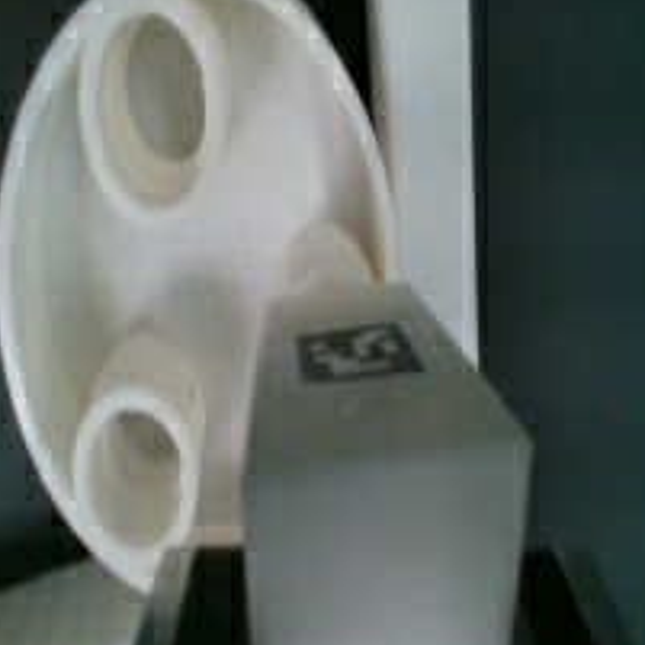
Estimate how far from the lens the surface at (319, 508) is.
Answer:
0.067 metres
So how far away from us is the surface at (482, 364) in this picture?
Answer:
0.176 metres
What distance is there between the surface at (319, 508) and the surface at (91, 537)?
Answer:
0.103 metres
